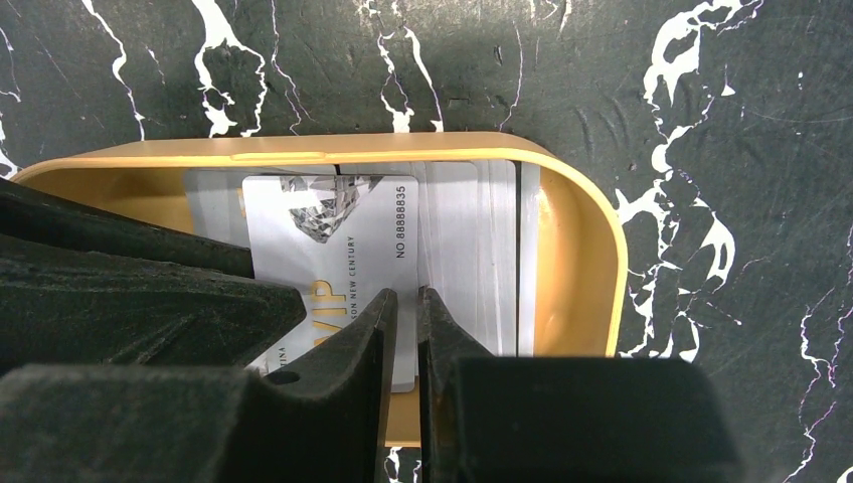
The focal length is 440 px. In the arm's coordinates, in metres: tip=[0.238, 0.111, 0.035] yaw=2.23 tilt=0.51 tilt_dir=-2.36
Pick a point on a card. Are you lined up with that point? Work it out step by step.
Card: at (333, 223)
Spot straight below the gripper: (405, 293)
Gap right in the image ≈ -0.023 m
Gap up in the image ≈ 0.026 m
Image right, in the arm's axes = (cos(yaw), sin(yaw)) = (cos(2.23), sin(2.23)) = (-0.612, 0.790)
Image up, in the arm's axes = (-sin(yaw), cos(yaw)) = (-0.790, -0.612)
Move = gap right · image right + gap up · image up = -0.023 · (-0.612, 0.790) + 0.026 · (-0.790, -0.612) = (-0.006, -0.034) m
Target = tip + move = (0.238, 0.111) + (-0.006, -0.034) = (0.232, 0.077) m
Distance to move = √((-0.006)² + (-0.034)²) = 0.035 m
Lined up (within 0.02 m)? 0.035 ≥ 0.02, so no
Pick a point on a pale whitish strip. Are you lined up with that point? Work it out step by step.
Pale whitish strip: at (220, 35)
Spot straight below the gripper: (405, 293)
Gap right in the image ≈ -0.061 m
Gap up in the image ≈ 0.084 m
Image right, in the arm's axes = (cos(yaw), sin(yaw)) = (cos(2.23), sin(2.23)) = (-0.612, 0.790)
Image up, in the arm's axes = (-sin(yaw), cos(yaw)) = (-0.790, -0.612)
Move = gap right · image right + gap up · image up = -0.061 · (-0.612, 0.790) + 0.084 · (-0.790, -0.612) = (-0.029, -0.100) m
Target = tip + move = (0.238, 0.111) + (-0.029, -0.100) = (0.209, 0.011) m
Distance to move = √((-0.029)² + (-0.100)²) = 0.104 m
Lined up (within 0.02 m)? 0.104 ≥ 0.02, so no
